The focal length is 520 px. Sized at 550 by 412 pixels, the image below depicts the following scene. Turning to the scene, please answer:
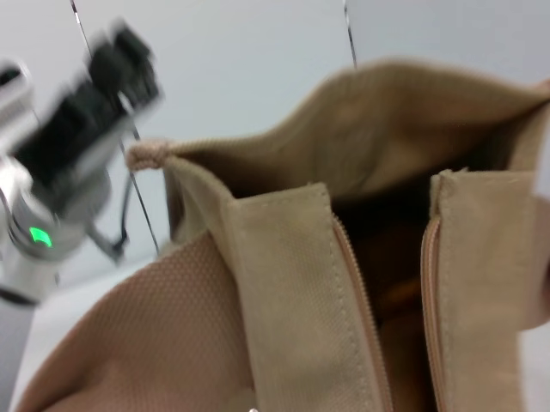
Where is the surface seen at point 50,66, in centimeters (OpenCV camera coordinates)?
(-32.1, -19.6, 73.1)

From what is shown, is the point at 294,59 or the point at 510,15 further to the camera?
the point at 294,59

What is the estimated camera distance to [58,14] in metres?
0.718

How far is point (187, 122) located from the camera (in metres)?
0.823

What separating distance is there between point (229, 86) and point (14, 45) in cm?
30.4

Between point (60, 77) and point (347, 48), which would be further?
point (347, 48)

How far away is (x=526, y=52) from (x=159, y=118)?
512 millimetres

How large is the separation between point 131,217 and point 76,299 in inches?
5.79

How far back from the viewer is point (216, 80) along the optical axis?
82.2 cm

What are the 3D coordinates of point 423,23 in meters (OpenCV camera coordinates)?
(0.193, -0.249, 0.710)

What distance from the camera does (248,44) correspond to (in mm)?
826

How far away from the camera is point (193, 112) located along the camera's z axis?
822 mm

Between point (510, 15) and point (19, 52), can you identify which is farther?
point (19, 52)

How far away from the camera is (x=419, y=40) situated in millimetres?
730

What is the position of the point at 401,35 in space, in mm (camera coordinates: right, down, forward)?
(175, -250, 761)

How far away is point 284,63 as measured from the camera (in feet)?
2.806

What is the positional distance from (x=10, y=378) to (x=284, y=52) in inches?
26.44

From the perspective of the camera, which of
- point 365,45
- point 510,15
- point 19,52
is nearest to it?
point 510,15

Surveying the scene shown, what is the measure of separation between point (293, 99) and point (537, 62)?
40.2cm

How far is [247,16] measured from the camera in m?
0.815

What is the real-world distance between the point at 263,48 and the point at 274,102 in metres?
0.087

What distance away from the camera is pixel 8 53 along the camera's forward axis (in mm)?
708

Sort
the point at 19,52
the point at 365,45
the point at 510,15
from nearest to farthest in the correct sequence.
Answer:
the point at 510,15 → the point at 19,52 → the point at 365,45
